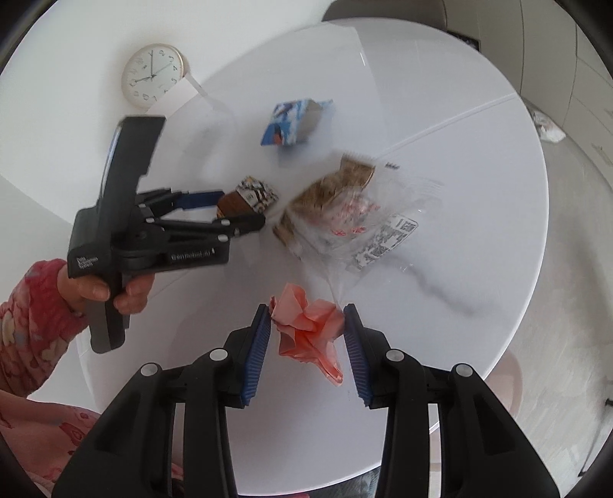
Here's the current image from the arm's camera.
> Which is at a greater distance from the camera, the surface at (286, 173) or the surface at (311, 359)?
surface at (286, 173)
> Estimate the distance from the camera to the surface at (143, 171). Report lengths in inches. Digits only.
4.3
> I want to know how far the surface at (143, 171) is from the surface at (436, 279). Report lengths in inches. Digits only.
7.9
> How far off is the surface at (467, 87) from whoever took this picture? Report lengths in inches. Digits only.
7.5
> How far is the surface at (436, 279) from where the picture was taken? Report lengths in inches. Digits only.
5.7
